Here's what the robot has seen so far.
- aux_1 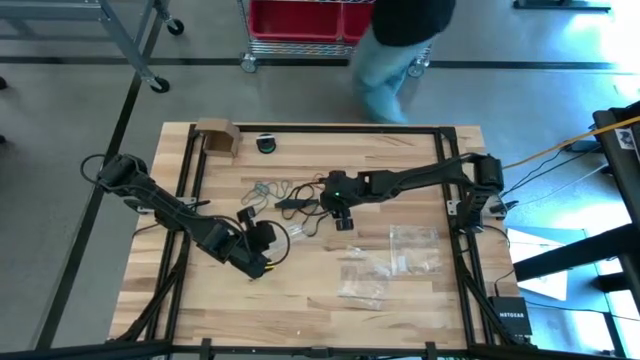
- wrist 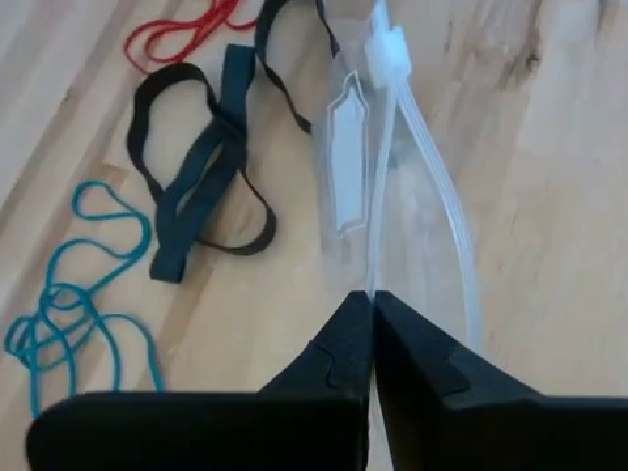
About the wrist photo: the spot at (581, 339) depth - 183 mm
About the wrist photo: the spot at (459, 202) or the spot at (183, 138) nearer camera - The spot at (459, 202)
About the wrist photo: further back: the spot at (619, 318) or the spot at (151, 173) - The spot at (151, 173)
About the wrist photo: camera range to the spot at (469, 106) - 231 mm
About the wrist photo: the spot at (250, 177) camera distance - 253 mm
